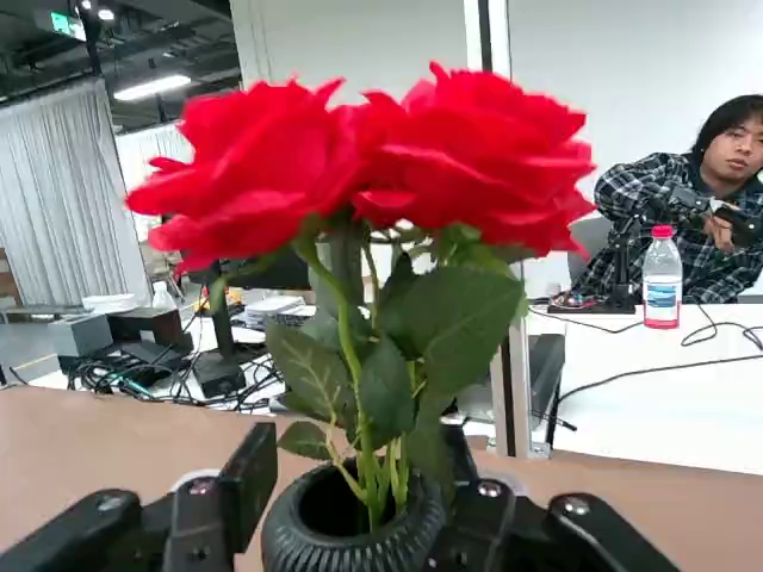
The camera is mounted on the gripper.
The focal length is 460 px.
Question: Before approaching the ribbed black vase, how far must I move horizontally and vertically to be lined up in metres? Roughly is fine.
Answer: left 0.03, down 0.08

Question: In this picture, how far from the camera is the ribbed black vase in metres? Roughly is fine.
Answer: 0.26

